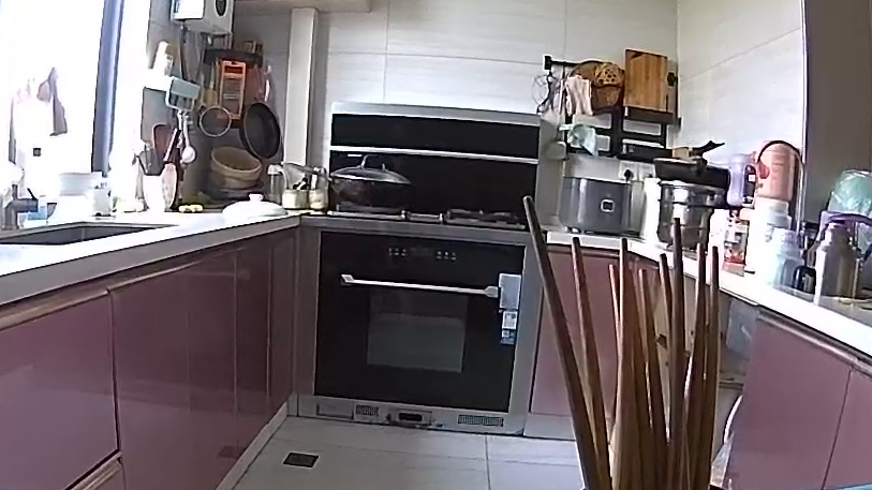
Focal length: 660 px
Q1. Could you tell me whether the oven at (x=428, y=317) would fit into a gap 1.1 m wide?
[A] Yes
[B] No
A1. A

Q2. How far from the camera would you say the oven at (x=428, y=317) is?
[A] 2.5 m
[B] 1.4 m
A2. A

